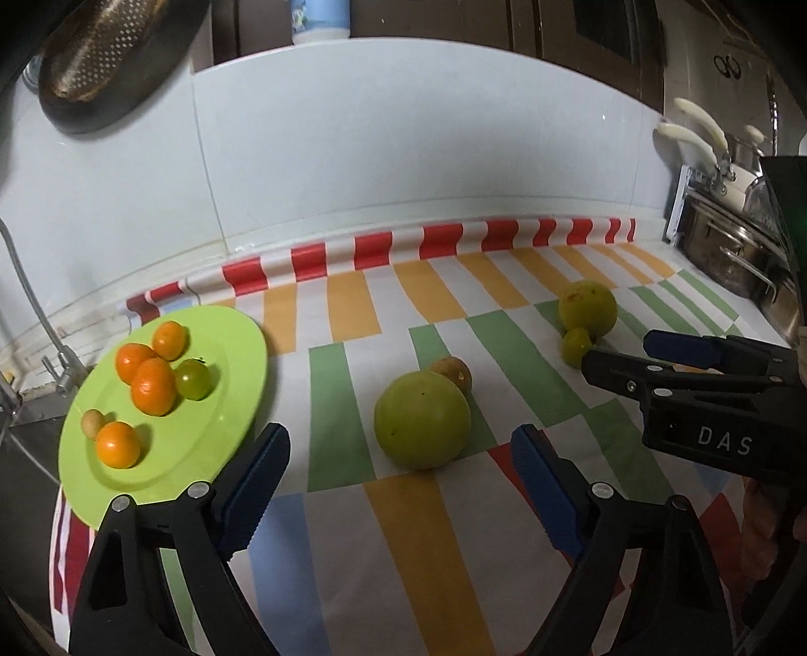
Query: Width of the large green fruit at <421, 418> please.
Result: 4.6 cm
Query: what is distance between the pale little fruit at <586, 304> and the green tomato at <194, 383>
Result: 28.3 cm
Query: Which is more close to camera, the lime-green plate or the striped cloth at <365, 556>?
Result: the striped cloth
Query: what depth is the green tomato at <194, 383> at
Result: 17.7 cm
